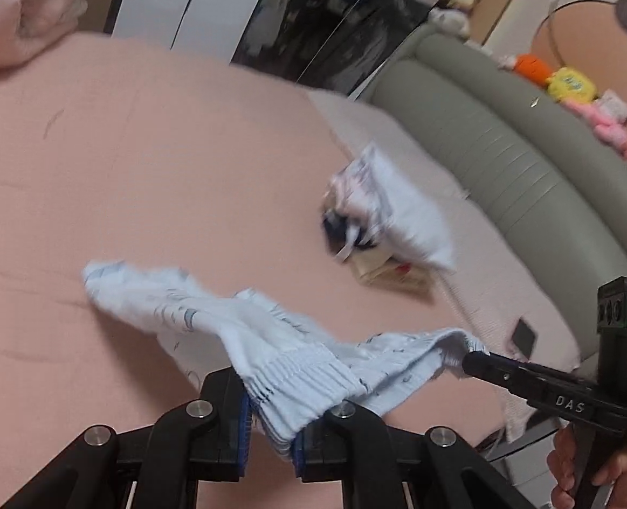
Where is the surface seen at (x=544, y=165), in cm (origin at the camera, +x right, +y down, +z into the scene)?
(71.5, -26.3, 80.3)

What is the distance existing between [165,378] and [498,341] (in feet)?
1.909

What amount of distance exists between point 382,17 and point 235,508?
1.945 m

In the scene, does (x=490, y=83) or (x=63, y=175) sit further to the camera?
(x=490, y=83)

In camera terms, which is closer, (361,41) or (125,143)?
(125,143)

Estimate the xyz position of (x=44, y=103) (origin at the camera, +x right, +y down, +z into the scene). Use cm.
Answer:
(-49.5, -28.9, 42.1)

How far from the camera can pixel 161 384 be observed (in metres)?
0.267

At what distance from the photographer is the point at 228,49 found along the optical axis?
1462mm

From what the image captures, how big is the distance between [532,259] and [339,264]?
2.223 ft

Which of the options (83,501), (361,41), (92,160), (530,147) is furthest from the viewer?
(361,41)

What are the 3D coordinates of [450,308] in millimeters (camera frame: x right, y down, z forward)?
(272, 105, 608)

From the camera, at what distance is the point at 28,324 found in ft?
0.729

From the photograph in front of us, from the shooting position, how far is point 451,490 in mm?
51

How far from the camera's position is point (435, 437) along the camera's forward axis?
69 millimetres

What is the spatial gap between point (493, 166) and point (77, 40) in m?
1.353

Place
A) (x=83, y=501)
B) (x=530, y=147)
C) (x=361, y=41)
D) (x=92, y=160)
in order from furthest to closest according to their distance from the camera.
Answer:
(x=361, y=41) > (x=530, y=147) > (x=92, y=160) > (x=83, y=501)

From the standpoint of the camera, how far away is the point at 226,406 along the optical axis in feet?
0.268

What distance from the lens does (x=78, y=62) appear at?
57.5cm

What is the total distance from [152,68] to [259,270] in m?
0.702

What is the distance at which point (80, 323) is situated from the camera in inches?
10.13

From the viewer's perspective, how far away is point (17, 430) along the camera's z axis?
0.160 meters

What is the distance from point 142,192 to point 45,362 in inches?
10.82

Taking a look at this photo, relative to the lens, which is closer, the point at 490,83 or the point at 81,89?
the point at 81,89
